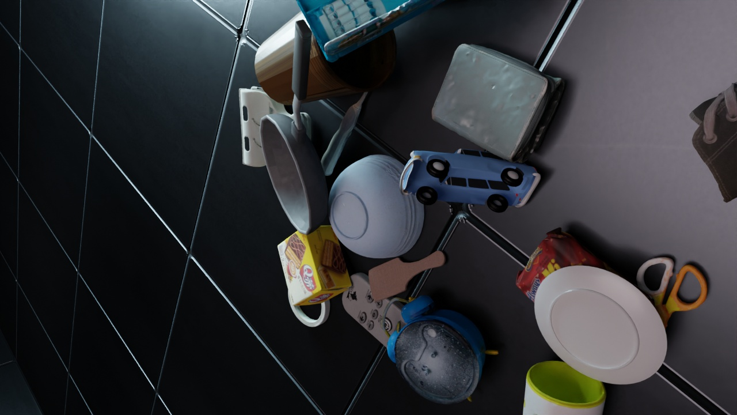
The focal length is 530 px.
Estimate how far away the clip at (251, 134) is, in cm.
84.7
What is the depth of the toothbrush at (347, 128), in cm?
76.4
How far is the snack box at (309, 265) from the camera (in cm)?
82.9
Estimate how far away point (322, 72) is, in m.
0.644
